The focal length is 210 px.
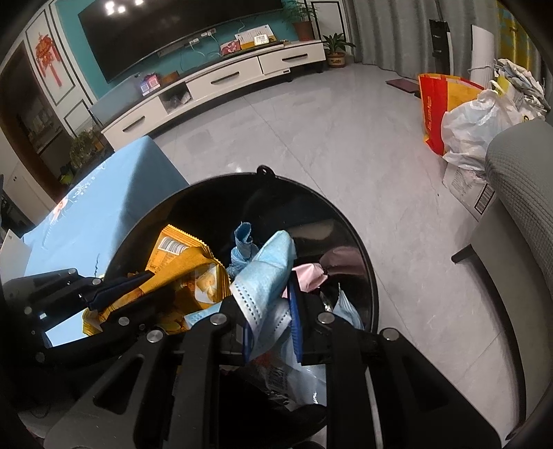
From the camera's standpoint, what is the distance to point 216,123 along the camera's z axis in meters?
1.302

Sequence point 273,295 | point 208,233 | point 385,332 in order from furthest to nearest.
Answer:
point 208,233
point 273,295
point 385,332

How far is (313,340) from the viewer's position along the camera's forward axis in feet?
0.228

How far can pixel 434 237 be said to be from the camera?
1.649 ft

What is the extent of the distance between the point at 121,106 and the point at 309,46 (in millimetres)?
1647

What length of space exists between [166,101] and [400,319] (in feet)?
6.304

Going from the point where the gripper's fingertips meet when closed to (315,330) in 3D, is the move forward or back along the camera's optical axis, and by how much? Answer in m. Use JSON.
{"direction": "back", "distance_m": 0.055}

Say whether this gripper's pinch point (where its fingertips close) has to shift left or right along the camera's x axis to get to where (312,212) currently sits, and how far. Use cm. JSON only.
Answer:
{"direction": "right", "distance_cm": 2.7}

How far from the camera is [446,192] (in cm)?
57.4

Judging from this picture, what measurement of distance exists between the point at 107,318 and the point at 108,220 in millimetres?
189

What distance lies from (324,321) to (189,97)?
183.7 centimetres

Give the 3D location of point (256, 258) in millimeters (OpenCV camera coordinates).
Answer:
(-10, 18, 114)

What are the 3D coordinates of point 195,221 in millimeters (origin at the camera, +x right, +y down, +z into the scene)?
(-80, -3, 206)

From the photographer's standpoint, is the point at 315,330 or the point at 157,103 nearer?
the point at 315,330

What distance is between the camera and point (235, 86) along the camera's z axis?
1.423m

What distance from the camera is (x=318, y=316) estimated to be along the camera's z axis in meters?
0.078

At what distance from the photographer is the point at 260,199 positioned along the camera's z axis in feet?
0.607

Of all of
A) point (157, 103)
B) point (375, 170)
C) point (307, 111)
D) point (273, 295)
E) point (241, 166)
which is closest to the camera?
point (273, 295)

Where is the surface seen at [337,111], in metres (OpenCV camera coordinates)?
(0.353, -0.632, 1.038)

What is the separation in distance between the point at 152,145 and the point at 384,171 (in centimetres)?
74.0

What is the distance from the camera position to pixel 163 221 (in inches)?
7.55

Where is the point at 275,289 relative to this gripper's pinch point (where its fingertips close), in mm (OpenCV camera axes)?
(0, -6, -32)

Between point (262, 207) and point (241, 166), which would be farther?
point (241, 166)

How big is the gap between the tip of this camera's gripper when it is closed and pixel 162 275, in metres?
0.079

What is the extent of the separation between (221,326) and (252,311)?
1.5 centimetres

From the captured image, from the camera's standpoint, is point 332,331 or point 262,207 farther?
point 262,207

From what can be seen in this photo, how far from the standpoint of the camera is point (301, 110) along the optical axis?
1.126 m
